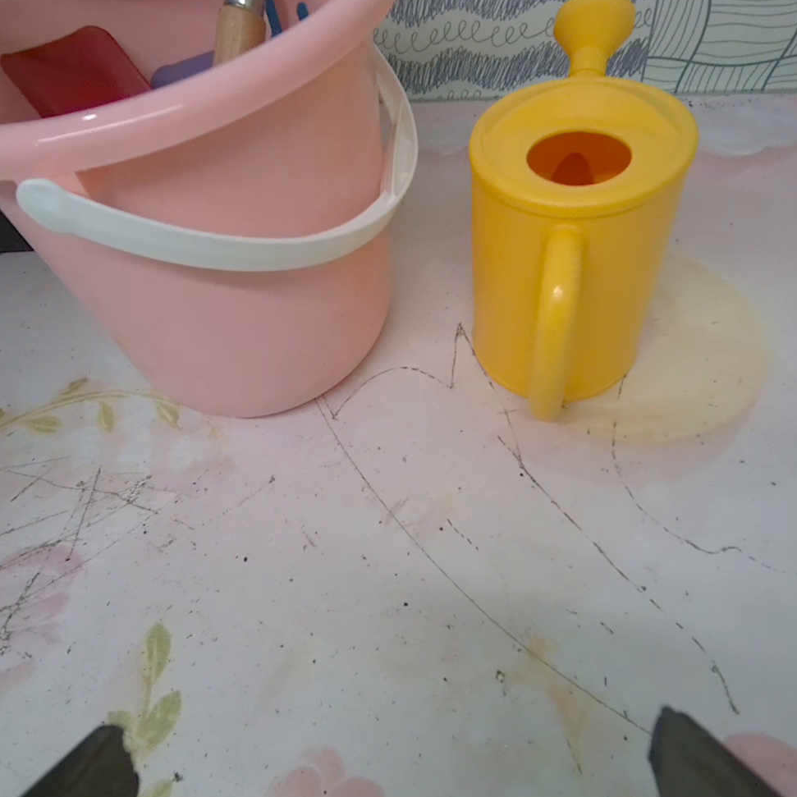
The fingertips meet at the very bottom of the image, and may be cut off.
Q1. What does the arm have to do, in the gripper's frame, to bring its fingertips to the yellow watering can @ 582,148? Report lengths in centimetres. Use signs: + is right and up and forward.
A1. (8.5, 8.5, 20.9)

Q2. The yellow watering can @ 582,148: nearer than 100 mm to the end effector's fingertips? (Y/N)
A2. N.

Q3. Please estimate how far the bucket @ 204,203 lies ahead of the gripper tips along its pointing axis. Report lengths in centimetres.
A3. 15.2

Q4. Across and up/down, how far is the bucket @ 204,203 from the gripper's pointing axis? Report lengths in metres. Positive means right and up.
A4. (-0.067, 0.069)

